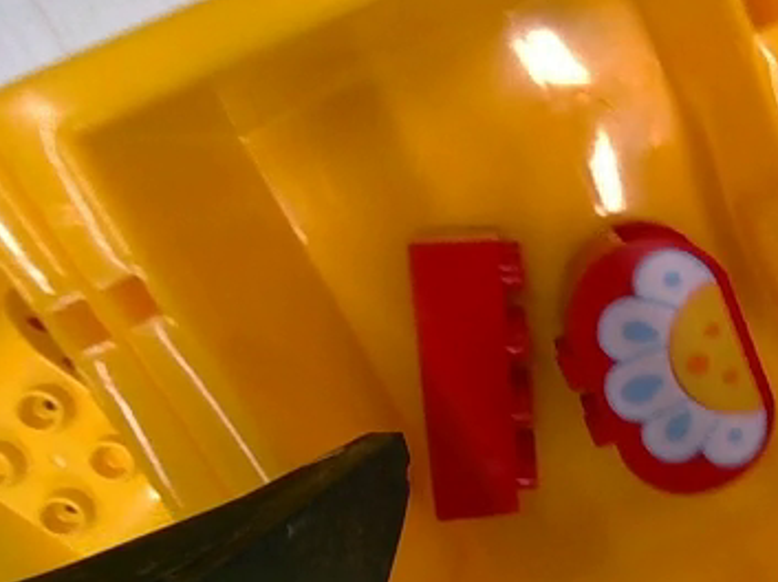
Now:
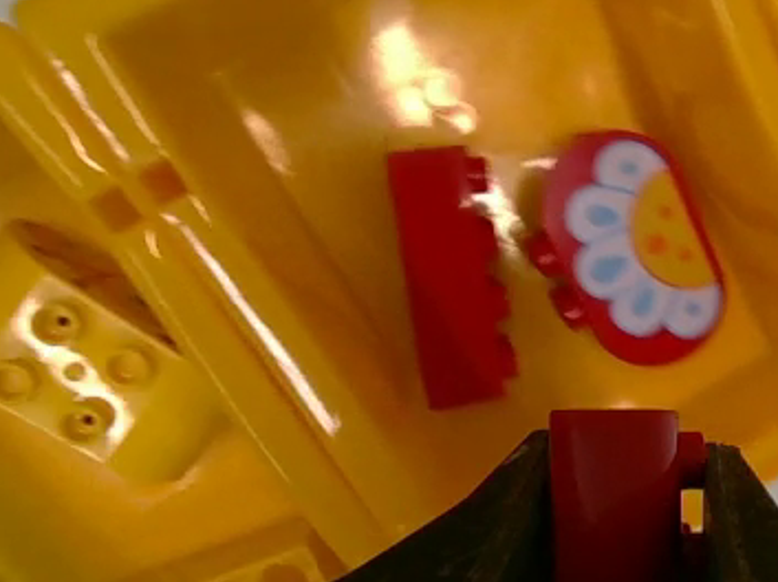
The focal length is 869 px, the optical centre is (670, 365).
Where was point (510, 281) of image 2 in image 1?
[542, 378]
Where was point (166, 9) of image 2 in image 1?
[150, 105]
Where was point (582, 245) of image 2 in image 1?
[614, 363]
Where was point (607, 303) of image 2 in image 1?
[637, 425]
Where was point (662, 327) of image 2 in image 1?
[698, 454]
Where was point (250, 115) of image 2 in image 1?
[278, 181]
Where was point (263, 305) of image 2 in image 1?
[238, 433]
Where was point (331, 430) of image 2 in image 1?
hidden
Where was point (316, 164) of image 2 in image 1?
[345, 235]
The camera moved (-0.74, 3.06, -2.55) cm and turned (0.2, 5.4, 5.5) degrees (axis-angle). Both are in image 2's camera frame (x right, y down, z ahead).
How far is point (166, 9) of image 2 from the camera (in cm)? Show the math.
Same point in image 1: (150, 105)
Lens distortion: small
Corrected for the turn = (150, 105) rotated by (-0.2, -5.4, -5.5) degrees = (8, 150)
Parallax in x = 8 - 166 = -158 px
Pixels from centre = 8 - 670 = -662 px
Depth = (focal length · move right - pixels from centre · move ahead) / parallax = (869 · (-0.74) - (-662) · (-2.55)) / (-158) = (-643.06 - 1688.1) / (-158) = -2331.16 / (-158) = 14.8 cm
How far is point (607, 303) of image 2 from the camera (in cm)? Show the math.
Same point in image 1: (637, 425)
Lens distortion: small
Corrected for the turn = (637, 425) rotated by (-0.2, -5.4, -5.5) degrees = (561, 435)
Parallax in y = 435 - 303 = 132 px
Pixels from centre = 435 - 365 = 70 px
Depth = (focal length · move down - pixels from centre · move ahead) / parallax = (869 · 3.06 - 70 · (-2.55)) / 132 = (2659.14 - (-178.5)) / 132 = 2837.64 / 132 = 21.5 cm
